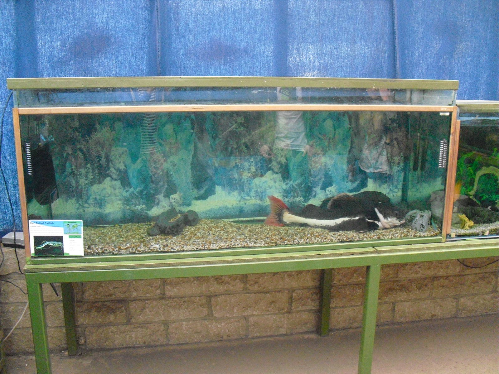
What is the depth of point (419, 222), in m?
2.421
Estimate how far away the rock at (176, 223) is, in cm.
240.9
